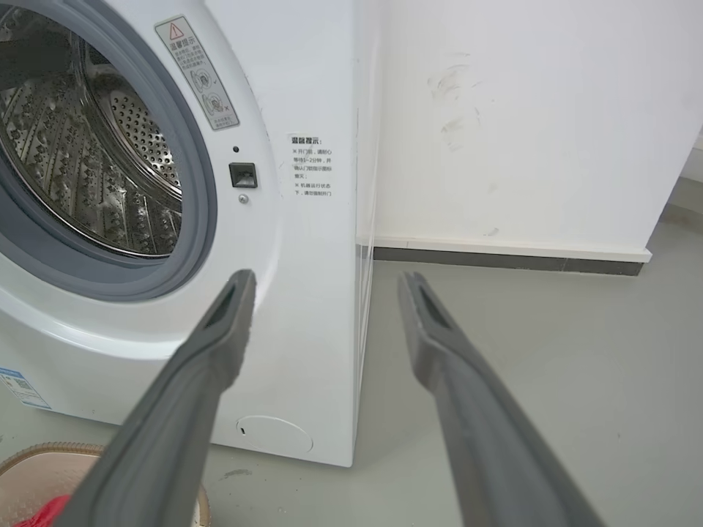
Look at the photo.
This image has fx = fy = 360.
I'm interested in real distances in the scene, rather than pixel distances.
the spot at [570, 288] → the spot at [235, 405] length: 32.9in.
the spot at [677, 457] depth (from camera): 23.0in.
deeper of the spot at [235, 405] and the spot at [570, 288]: The spot at [570, 288].
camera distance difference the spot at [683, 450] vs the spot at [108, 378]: 3.9in.
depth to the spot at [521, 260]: 38.5in.
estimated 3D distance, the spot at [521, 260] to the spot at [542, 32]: 20.6in.
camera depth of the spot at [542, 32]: 27.2in.
